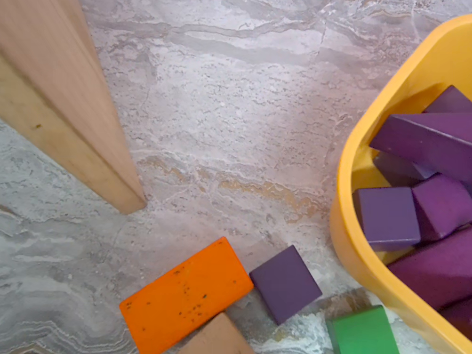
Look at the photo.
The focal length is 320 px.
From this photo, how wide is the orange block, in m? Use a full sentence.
The orange block measures 0.029 metres across.
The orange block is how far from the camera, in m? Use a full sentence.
The orange block appears at a camera distance of 0.154 metres.
